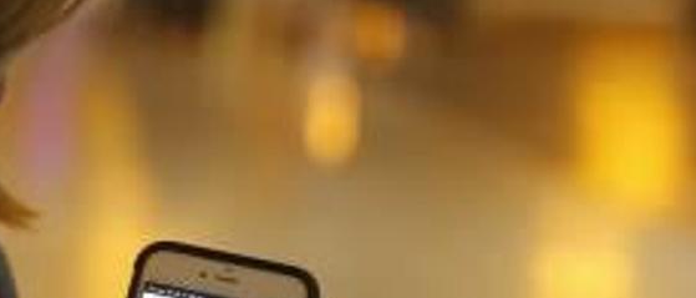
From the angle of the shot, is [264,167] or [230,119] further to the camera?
[230,119]

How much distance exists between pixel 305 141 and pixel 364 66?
4.04m

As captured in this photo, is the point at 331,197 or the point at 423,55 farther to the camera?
the point at 423,55

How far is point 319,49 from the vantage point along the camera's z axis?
1309cm

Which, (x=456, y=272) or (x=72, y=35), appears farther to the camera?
(x=72, y=35)

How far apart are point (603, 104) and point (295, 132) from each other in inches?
111

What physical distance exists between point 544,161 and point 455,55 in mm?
5504

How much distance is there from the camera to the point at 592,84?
39.9ft

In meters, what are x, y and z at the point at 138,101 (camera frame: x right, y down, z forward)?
(-0.73, -0.17, 9.08)

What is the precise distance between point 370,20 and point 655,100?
14.3ft

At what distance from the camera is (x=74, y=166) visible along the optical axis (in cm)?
679

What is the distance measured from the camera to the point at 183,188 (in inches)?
249

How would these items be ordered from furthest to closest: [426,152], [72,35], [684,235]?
[72,35], [426,152], [684,235]

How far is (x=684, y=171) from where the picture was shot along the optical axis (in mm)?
8119

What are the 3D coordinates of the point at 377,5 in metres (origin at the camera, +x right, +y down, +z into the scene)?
(0.18, -0.87, 15.79)

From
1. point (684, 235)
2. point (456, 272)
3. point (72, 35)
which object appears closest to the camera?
point (456, 272)

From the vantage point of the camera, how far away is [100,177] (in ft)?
21.3

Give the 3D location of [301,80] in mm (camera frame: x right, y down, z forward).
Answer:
(-191, -284, 10835)

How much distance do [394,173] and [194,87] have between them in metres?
2.66

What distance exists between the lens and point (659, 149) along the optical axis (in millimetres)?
8902

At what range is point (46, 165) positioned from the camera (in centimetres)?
685

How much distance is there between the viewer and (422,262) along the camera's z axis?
5.54 m

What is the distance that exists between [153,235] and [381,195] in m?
1.52
